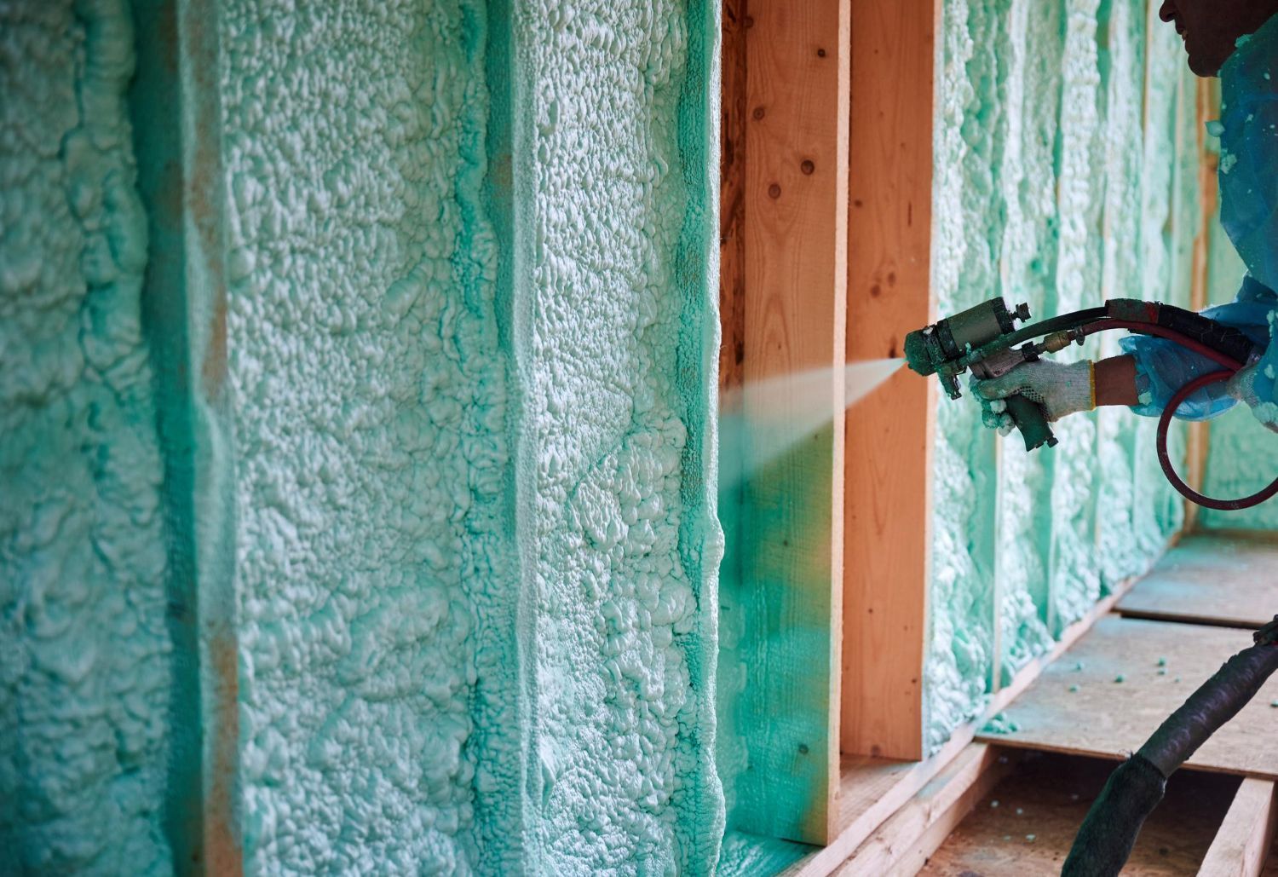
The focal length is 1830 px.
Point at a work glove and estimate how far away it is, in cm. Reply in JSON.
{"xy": [1038, 389], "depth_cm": 233.6}
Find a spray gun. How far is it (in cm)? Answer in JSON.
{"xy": [983, 358], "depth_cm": 229.8}
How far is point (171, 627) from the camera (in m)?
1.766
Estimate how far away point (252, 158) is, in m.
1.799
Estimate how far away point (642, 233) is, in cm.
230.2
